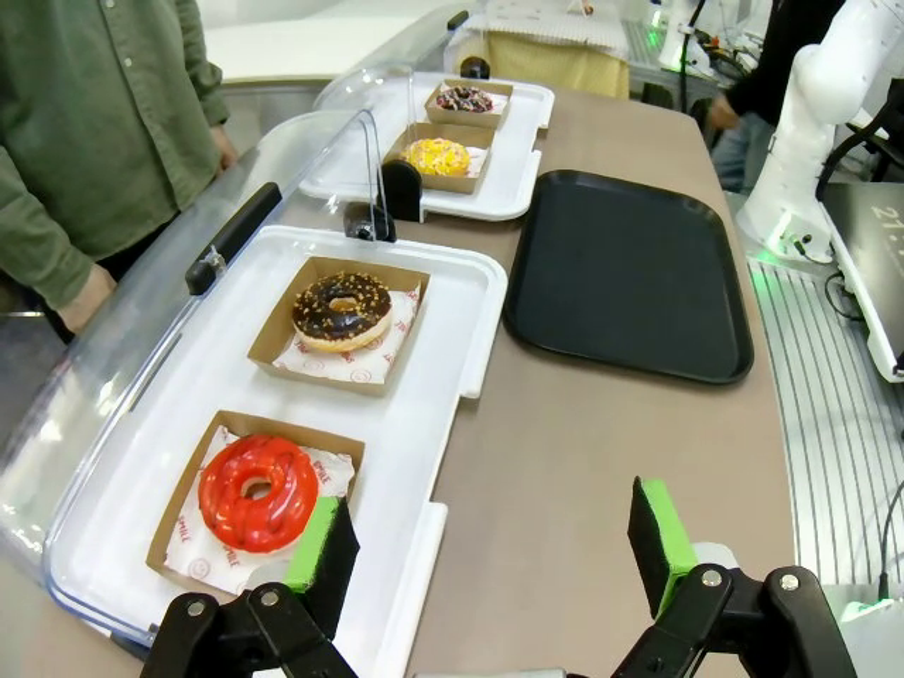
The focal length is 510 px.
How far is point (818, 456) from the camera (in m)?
0.548
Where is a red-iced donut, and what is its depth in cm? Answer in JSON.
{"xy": [264, 523], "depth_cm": 31.7}
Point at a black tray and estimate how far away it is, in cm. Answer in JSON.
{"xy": [626, 274], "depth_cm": 55.2}
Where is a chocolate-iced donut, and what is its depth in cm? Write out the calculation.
Position in the image: (343, 311)
Edge pixels: (293, 312), (390, 312)
Apparent size = 390 - 293 = 97 px
Real size ~ 9.1 cm
Depth = focal length * real size / apparent size = 510 * 9.1 / 97 = 47.8 cm
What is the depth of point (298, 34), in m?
1.265
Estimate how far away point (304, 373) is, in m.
0.441
